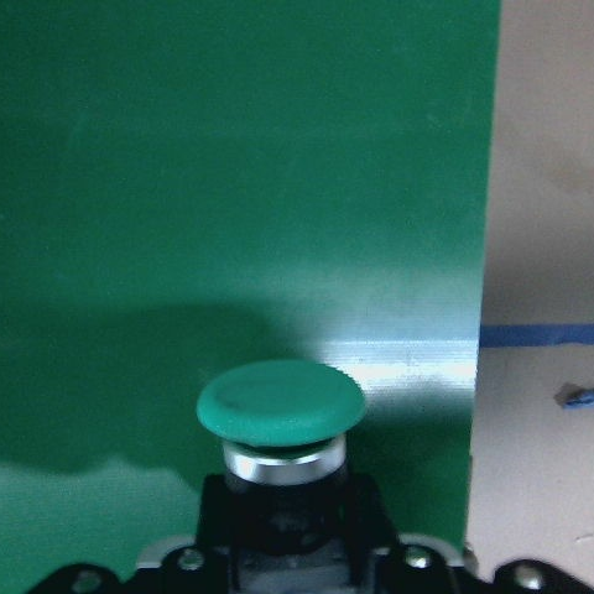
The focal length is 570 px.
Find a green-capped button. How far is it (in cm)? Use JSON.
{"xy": [288, 402], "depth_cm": 13.8}
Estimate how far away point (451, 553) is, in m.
0.127
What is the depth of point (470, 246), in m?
0.170
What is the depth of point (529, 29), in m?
0.241
